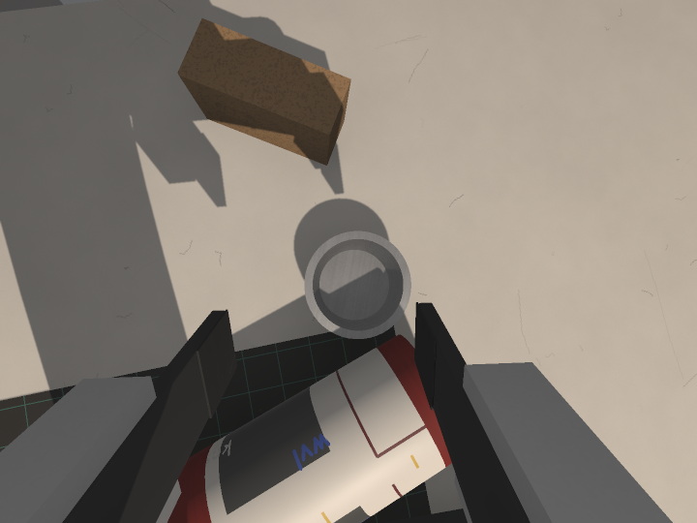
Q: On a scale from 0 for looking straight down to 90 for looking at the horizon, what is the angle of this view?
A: 7 degrees
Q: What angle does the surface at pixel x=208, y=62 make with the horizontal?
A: 0 degrees
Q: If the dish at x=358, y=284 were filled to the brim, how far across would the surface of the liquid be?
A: 0.051 m
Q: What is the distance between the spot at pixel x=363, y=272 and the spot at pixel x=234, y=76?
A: 0.127 m
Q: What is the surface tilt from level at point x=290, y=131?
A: 90 degrees
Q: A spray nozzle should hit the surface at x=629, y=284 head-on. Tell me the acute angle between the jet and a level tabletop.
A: 90 degrees
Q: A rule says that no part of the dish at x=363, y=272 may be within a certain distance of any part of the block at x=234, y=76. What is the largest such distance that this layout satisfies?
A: 0.049 m
